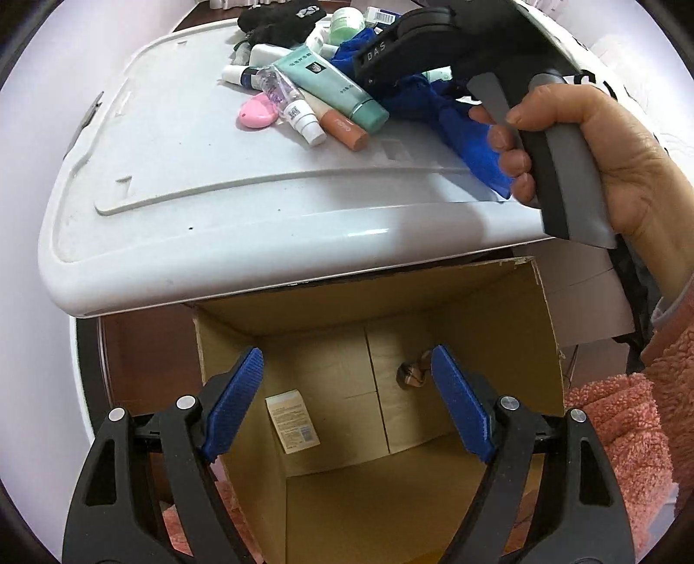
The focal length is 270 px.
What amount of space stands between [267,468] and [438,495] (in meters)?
0.234

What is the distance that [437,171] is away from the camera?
7.90 inches

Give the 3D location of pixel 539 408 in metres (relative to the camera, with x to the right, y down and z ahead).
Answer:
(0.246, 0.162, 0.251)

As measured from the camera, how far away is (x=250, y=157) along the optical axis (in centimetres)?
16.7

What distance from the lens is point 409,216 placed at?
0.581ft

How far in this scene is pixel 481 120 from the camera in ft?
0.409

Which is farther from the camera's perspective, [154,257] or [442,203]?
[442,203]

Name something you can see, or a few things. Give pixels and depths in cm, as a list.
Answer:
- open cardboard box (498, 313): 33.0 cm
- small wrapper (410, 375): 46.5 cm
- cloth (456, 121): 17.9 cm
- white lid (216, 208): 15.2 cm
- label (292, 423): 40.9 cm

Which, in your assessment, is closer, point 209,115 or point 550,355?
point 209,115

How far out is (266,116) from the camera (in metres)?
0.171

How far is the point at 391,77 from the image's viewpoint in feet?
0.460

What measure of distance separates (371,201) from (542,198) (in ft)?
0.364

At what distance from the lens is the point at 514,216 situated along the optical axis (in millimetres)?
204

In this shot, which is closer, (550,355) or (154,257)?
(154,257)

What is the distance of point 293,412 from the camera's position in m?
0.415

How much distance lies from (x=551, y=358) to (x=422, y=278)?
0.636 ft

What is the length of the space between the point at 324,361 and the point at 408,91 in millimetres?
425

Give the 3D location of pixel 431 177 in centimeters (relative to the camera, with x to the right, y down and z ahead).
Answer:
(6.7, -8.5, 19.7)
